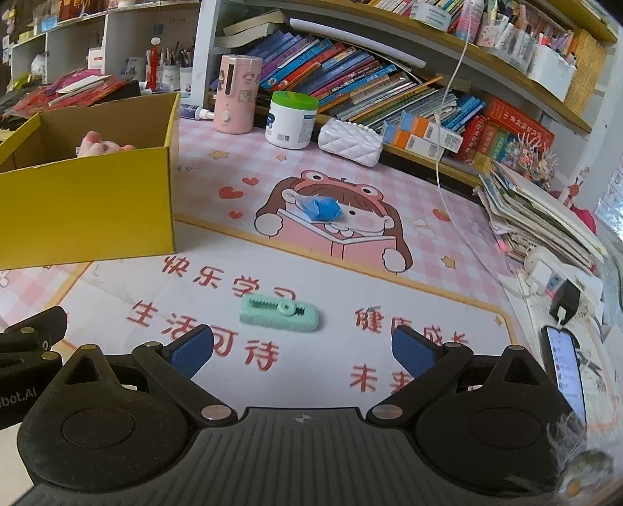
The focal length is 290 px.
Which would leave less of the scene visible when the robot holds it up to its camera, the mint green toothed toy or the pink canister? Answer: the pink canister
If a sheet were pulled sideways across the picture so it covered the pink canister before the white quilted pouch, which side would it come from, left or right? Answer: left
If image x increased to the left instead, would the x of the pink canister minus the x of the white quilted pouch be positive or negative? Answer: positive
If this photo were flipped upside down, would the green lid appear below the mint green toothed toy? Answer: yes
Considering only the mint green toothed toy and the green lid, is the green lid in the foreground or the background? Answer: the background
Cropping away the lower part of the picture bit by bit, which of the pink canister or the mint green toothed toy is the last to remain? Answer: the pink canister
